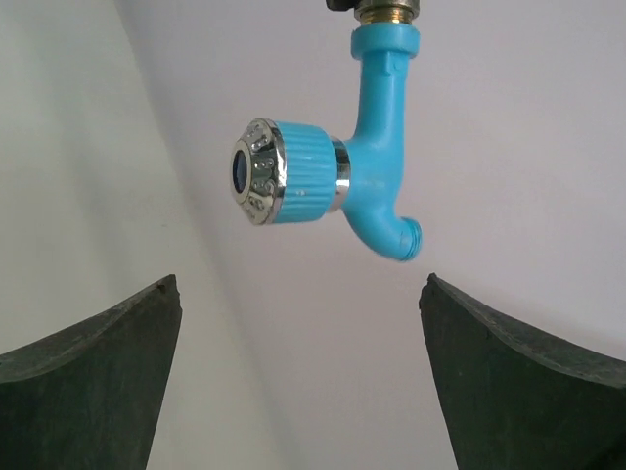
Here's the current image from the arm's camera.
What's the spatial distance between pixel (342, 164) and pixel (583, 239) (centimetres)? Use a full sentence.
The Euclidean distance from pixel (342, 164) to pixel (583, 239) measures 66.6 cm.
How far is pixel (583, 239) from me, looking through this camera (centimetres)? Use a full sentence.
From the lens, pixel (583, 239) is about 67.5 cm away.
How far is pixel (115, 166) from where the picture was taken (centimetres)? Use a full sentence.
The distance from the camera to pixel (115, 166) is 58.5 cm.
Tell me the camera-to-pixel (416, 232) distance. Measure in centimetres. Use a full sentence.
Pixel (416, 232) lies at roughly 18.9 cm from the camera.
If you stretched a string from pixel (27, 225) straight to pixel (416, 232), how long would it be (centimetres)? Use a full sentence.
The Euclidean distance from pixel (27, 225) to pixel (416, 232) measures 38.6 cm.
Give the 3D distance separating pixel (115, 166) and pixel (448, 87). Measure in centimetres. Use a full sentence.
In the real scene, pixel (115, 166) and pixel (448, 87) are separated by 53.4 cm, point to point.
